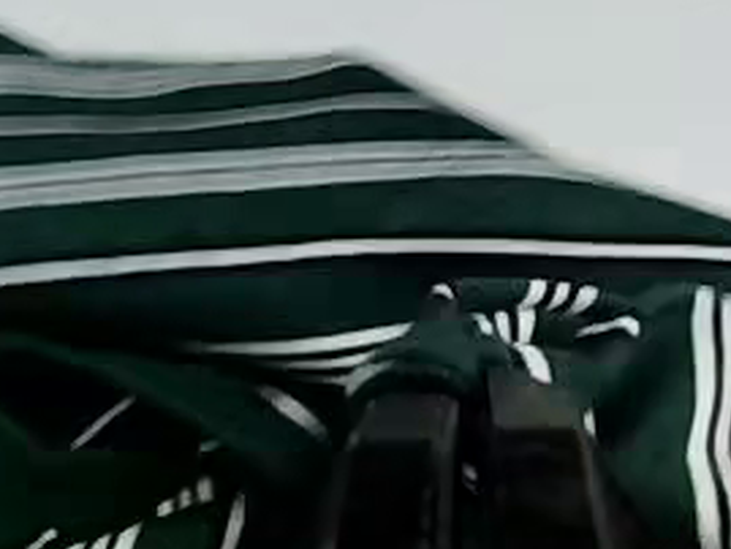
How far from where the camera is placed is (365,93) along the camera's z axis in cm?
18.8

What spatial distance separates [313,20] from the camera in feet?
0.782

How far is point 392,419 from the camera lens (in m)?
0.080

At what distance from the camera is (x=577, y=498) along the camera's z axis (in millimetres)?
68

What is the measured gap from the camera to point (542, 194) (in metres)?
0.154

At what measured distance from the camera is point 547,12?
227 mm

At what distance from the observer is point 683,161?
19.1cm

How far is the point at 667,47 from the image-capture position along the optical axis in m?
0.214
